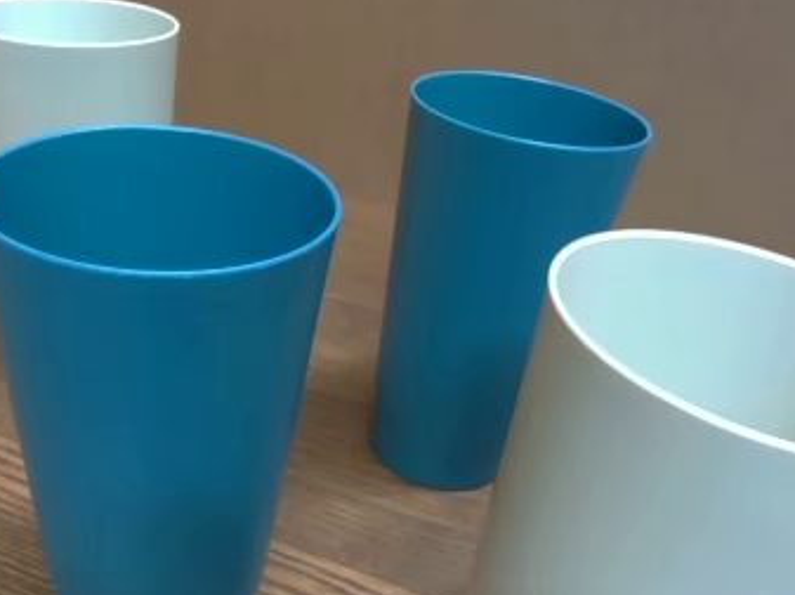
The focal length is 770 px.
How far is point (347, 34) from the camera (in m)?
0.564
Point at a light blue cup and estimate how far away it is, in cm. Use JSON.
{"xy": [156, 227], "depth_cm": 23.6}
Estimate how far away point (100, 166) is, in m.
0.222
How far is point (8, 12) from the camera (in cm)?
34.6
